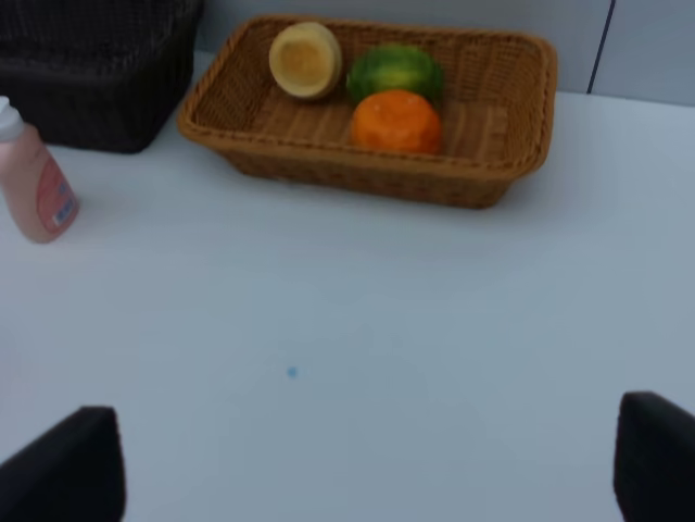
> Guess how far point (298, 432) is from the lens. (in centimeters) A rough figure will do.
Maybe 41 centimeters.
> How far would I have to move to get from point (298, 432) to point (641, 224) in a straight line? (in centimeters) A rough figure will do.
Just about 32 centimeters.
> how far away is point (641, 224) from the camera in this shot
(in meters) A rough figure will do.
Looks like 0.52 meters.
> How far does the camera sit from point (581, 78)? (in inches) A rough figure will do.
It's about 25 inches away.
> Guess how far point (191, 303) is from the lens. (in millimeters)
Approximately 489 millimeters.
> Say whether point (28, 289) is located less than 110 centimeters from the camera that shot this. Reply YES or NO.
YES
